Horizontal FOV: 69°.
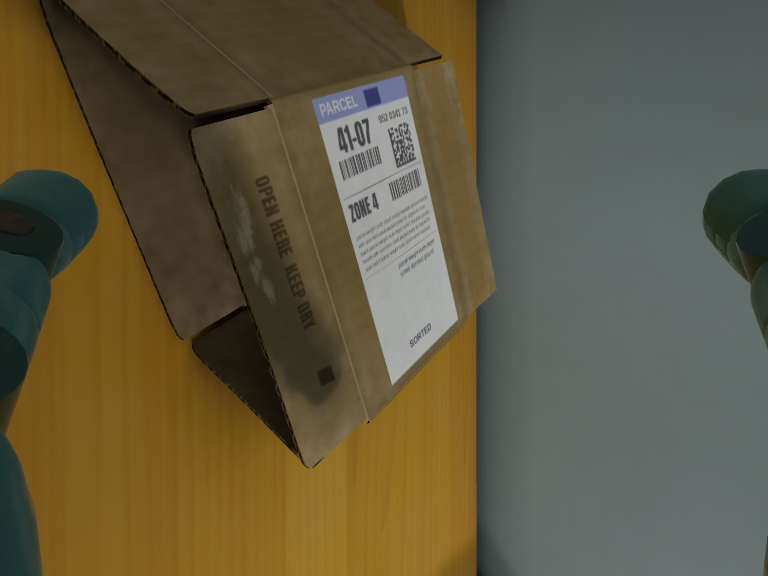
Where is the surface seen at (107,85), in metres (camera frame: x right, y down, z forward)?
(-0.103, -0.076, 0.210)

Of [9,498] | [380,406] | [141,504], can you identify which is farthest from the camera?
[380,406]

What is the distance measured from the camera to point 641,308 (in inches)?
15.39

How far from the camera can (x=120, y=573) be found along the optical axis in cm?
21.8

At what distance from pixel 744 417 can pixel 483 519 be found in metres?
0.214

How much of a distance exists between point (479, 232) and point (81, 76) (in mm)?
211

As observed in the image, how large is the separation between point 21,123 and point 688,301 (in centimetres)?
37.8

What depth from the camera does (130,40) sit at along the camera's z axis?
0.190m

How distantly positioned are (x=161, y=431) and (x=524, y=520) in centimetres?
32.0

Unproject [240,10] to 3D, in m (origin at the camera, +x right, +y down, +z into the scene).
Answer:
(-0.060, -0.116, 0.236)

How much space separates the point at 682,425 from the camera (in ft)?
1.236

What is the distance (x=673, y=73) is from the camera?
377 millimetres

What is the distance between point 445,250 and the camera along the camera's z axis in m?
0.299

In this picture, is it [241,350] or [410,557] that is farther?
[410,557]

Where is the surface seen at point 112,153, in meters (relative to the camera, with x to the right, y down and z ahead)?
(-0.102, -0.051, 0.212)

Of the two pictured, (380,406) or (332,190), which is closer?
(332,190)

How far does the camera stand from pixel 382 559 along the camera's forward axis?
0.353 meters

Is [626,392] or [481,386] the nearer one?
[626,392]

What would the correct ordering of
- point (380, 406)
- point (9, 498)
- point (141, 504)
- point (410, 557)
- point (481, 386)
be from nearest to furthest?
point (9, 498), point (141, 504), point (380, 406), point (410, 557), point (481, 386)

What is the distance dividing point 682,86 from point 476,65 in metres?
0.160

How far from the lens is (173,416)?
0.236 meters

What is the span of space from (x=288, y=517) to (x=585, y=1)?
15.76 inches

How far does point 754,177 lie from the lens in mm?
110
